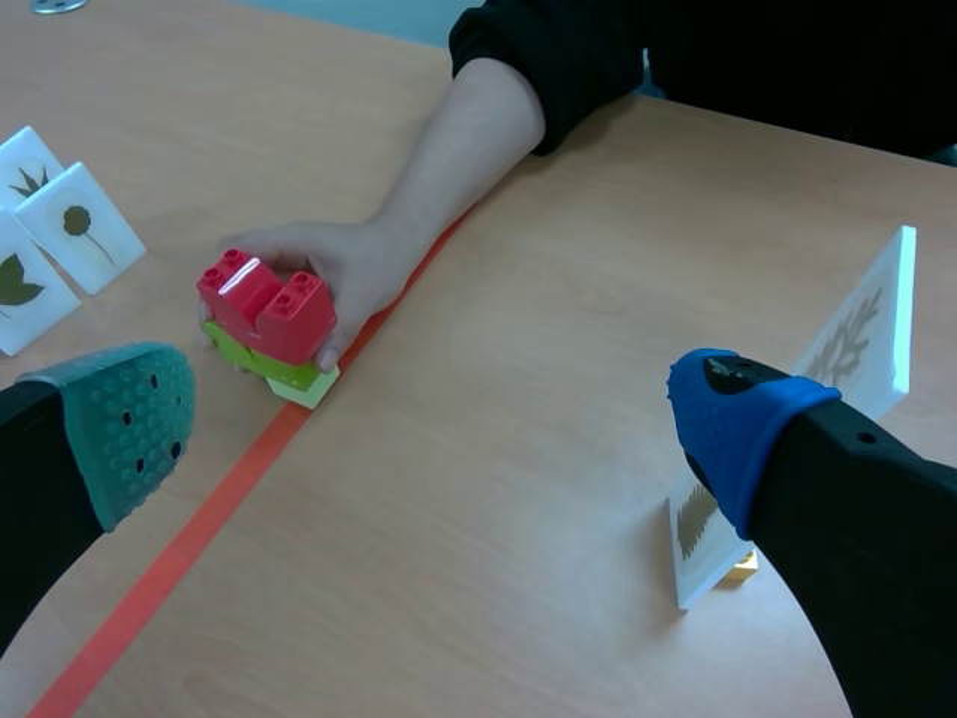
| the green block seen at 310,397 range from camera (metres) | 0.38 |
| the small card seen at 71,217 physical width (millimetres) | 55 |
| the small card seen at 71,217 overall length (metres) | 0.08 |
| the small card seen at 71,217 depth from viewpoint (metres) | 0.41 |
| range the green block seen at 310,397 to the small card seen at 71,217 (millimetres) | 223 |
